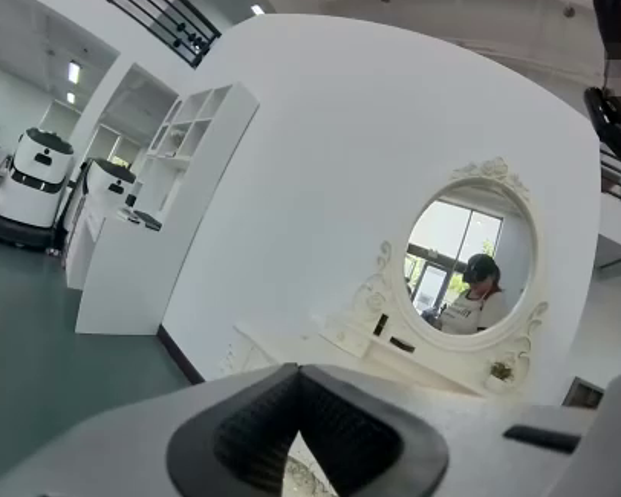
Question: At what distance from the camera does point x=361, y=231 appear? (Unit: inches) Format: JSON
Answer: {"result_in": 36.7}

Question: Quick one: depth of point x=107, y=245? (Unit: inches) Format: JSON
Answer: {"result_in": 41.1}

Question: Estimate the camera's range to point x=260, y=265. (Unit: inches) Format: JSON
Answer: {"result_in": 45.0}

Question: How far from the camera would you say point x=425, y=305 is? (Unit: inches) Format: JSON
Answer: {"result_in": 30.3}

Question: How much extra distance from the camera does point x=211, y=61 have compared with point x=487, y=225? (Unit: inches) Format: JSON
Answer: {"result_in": 69.6}

